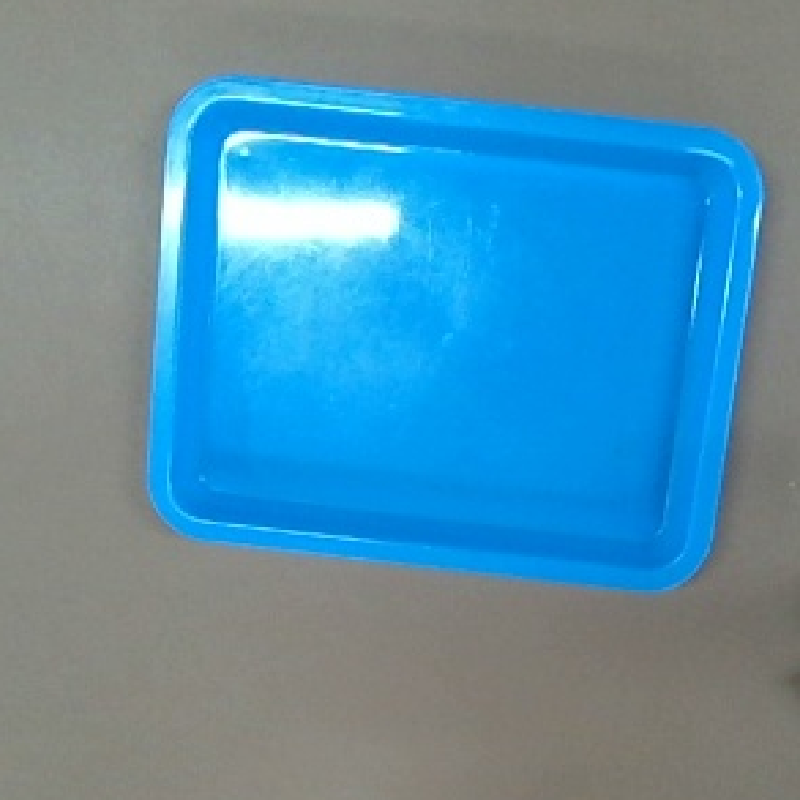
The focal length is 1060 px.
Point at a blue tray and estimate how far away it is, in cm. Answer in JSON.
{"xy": [451, 323], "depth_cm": 62.9}
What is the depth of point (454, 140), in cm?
60.1
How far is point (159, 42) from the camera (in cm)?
60.5
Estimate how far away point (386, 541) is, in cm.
62.6
